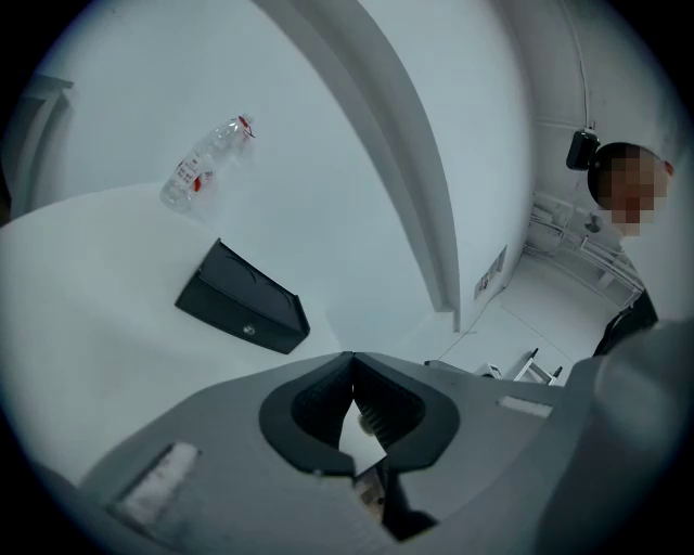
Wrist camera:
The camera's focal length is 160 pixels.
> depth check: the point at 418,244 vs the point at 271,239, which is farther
the point at 418,244
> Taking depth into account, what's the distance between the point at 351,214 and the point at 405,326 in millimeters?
1005 mm
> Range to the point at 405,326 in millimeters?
1228 mm
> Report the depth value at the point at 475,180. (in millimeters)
551 mm
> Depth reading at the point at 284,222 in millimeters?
502 mm
